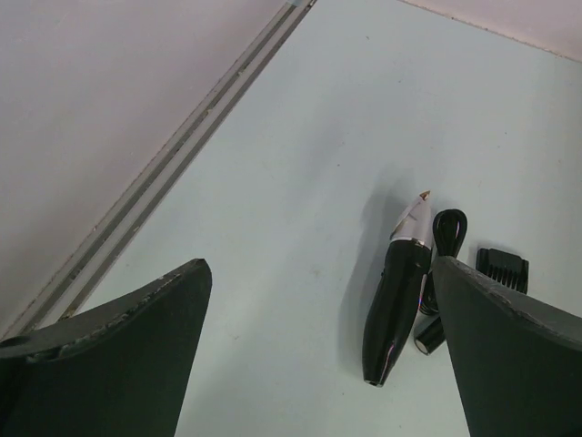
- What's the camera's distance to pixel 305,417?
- Approximately 12.1 inches
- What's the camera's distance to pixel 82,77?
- Approximately 13.8 inches
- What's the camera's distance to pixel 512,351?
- Approximately 3.3 inches
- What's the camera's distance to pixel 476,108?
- Approximately 18.9 inches
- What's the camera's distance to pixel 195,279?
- Approximately 5.4 inches
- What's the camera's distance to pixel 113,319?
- Approximately 3.6 inches
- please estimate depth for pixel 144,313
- Approximately 3.9 inches
